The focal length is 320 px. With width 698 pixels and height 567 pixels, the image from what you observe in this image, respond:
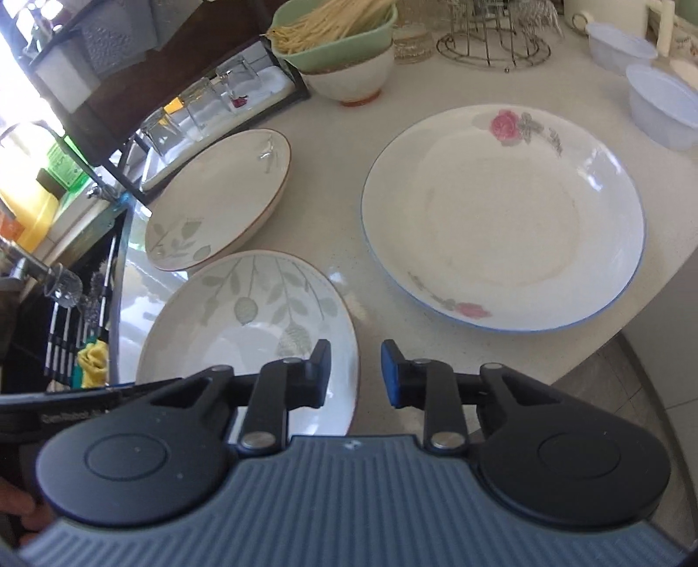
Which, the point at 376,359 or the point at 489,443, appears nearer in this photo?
the point at 489,443

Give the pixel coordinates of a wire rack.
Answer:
(493, 44)

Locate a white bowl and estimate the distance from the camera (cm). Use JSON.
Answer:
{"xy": [350, 71], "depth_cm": 27.2}

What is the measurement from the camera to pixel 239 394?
0.275 feet

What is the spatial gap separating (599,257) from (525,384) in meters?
0.153

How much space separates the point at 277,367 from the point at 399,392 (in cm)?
3.8

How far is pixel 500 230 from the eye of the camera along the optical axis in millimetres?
211

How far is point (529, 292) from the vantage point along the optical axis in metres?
0.183

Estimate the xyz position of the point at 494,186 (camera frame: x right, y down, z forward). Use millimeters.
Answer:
(111, -64, 230)

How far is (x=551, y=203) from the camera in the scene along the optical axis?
8.12 inches

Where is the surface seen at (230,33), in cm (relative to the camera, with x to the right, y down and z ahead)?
(-17.3, -33.0, 33.8)

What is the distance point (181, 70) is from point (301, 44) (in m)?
0.218

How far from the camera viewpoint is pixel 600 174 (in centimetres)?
17.9

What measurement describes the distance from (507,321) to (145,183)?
476 mm

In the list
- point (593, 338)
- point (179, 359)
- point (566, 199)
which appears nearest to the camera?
point (593, 338)

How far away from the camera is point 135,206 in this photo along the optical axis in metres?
0.420

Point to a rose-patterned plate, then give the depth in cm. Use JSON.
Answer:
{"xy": [502, 218], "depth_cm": 21.5}

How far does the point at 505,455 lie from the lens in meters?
0.047

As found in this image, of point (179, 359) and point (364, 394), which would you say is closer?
point (364, 394)

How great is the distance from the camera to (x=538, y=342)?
0.170 meters
